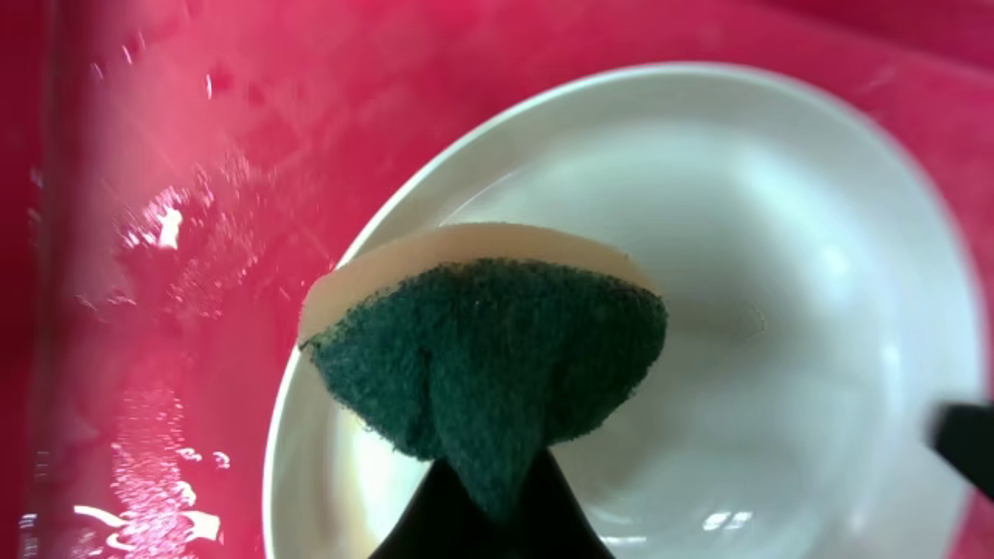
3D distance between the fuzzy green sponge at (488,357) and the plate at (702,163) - 8.7 cm.
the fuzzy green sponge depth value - 7.7 cm.
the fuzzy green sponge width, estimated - 3.9 cm.
